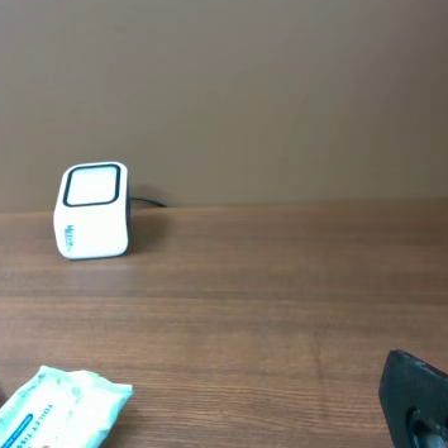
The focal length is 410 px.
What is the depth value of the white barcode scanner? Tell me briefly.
Estimated at 0.508 m.
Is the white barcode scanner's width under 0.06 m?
No
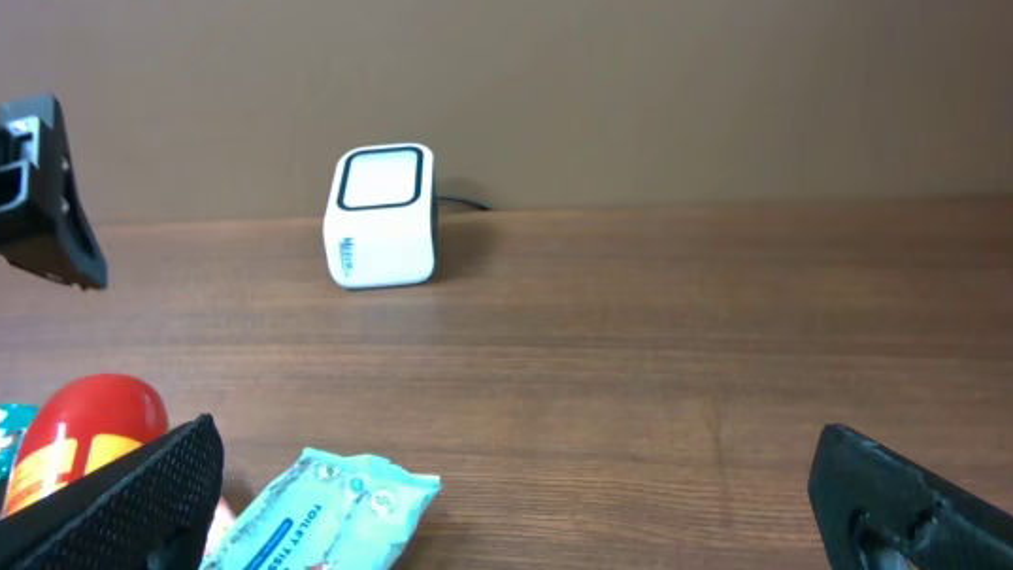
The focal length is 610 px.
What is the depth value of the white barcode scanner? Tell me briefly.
Estimated at 0.508 m.
